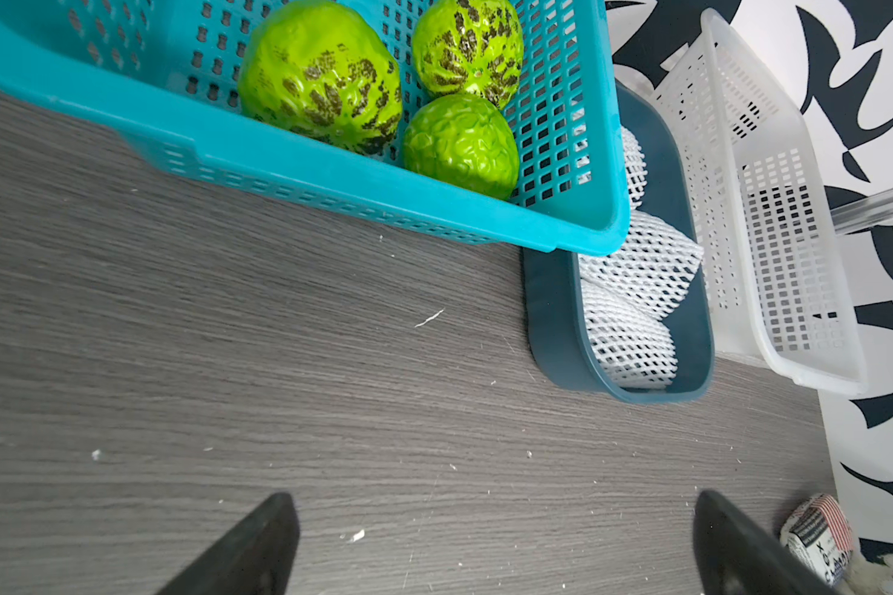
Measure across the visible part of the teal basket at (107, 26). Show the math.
Real span ≈ 25.3 cm
Edges: (16, 96), (616, 96)
Span in the image = 616 - 16 = 600 px
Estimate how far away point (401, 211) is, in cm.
14.6
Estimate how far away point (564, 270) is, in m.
0.260
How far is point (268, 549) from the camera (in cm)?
8.5
